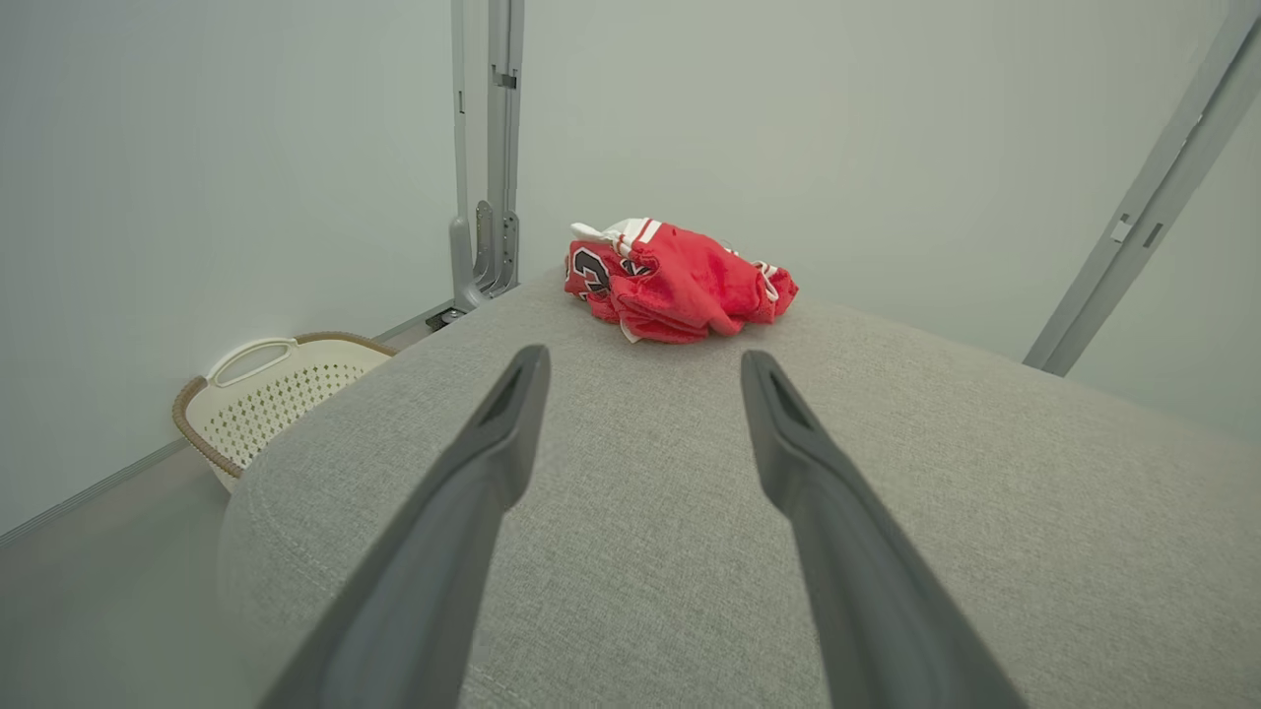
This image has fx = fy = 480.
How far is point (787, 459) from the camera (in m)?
0.085
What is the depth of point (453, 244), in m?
0.851
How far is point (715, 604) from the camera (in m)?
0.211
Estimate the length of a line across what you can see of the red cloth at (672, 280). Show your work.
Physical span ~ 20.5 cm
Edge pixels: (566, 275), (797, 288)
Apparent span = sqrt((797 - 566)**2 + (288 - 275)**2) = 231 px
